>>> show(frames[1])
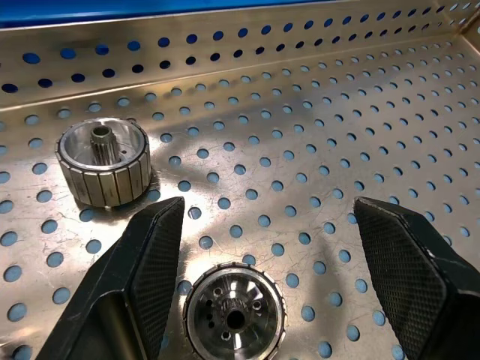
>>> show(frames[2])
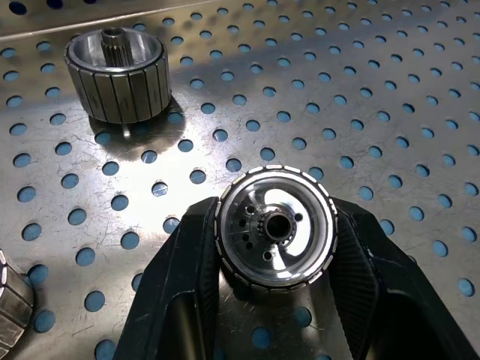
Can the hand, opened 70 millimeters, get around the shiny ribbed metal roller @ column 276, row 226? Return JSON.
{"value": true}
